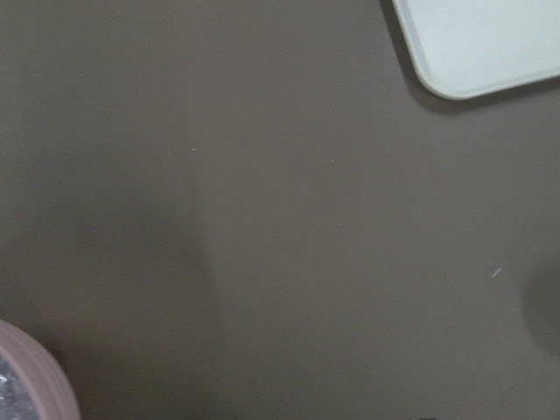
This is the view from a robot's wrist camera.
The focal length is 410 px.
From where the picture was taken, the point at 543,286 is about 12.8 in away.
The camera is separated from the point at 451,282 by 12.8 in.
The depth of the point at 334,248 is 12.8 in.
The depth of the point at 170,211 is 12.9 in.
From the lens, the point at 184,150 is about 13.1 in away.
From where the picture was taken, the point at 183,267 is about 12.7 in away.
